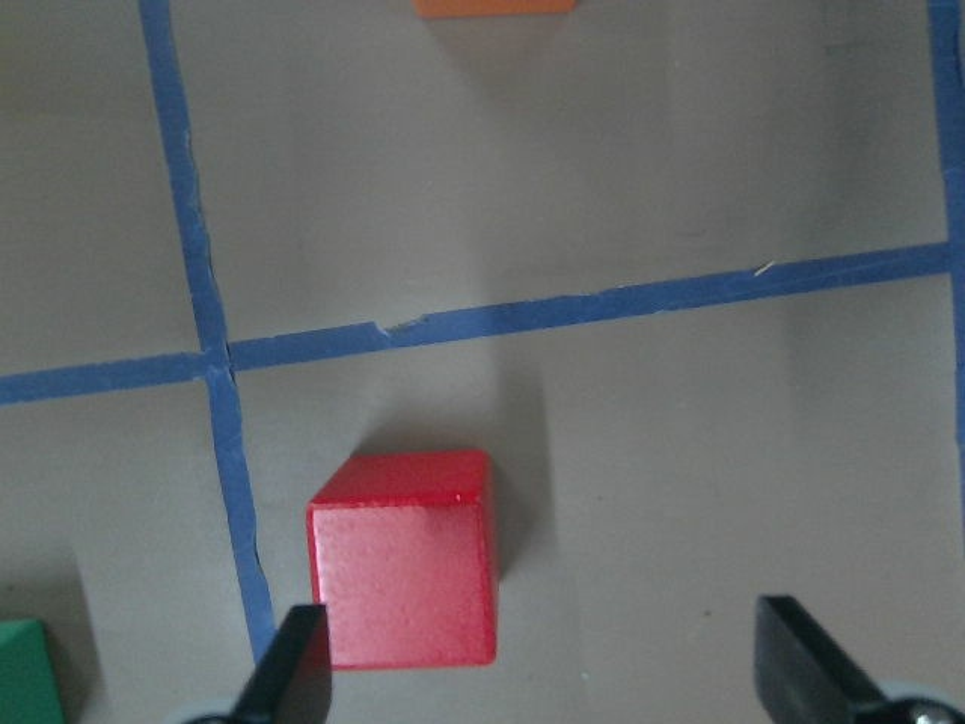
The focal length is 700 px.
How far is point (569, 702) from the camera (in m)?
0.245
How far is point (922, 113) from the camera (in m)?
0.217
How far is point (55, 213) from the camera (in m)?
0.229
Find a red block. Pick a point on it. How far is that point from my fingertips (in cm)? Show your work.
Where the fingertips would meet: pixel (537, 614), depth ≈ 16.0 cm
Red block: pixel (400, 524), depth ≈ 19.0 cm
Forward = object depth − fingertip depth = 19.0 − 16.0 = 3.0 cm
Right of the fingertips ≈ -3.5 cm
Down from the fingertips ≈ -1.4 cm
Distance = √(forward² + right² + down²) = √(3.0² + (-3.5)² + (-1.4)²) = 4.8 cm
